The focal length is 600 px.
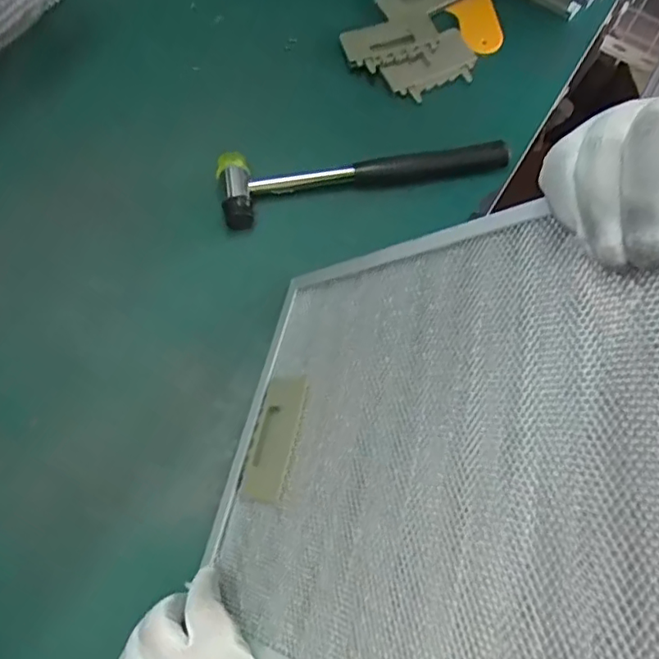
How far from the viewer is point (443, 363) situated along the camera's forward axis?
32.1 cm

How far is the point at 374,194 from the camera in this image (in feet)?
1.650

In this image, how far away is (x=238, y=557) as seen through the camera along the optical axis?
38.5 centimetres

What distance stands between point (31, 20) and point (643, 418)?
0.590 meters

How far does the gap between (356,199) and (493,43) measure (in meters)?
0.205

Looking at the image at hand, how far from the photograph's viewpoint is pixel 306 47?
55.0cm

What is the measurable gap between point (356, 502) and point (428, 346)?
0.096 m

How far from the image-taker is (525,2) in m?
0.585

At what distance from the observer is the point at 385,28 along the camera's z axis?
0.541 m

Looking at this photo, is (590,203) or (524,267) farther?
(524,267)

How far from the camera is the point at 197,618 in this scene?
340mm

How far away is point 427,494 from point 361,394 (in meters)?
0.085

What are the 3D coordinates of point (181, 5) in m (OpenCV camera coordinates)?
(-0.143, -0.313, 0.576)

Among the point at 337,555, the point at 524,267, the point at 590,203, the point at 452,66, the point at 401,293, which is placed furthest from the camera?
the point at 452,66

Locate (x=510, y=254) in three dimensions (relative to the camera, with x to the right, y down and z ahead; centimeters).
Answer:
(9.3, -3.9, 30.6)

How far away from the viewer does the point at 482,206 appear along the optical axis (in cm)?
50.9

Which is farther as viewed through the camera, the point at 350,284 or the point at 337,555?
the point at 350,284

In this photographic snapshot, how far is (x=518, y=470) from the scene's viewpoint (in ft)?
0.886

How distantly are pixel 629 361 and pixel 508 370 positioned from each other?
53mm

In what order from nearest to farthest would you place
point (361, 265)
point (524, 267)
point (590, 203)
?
point (590, 203) → point (524, 267) → point (361, 265)

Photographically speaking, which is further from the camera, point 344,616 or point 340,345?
point 340,345

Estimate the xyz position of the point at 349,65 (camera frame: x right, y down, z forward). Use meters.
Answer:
(0.018, -0.238, 0.539)

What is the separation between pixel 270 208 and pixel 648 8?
689 millimetres
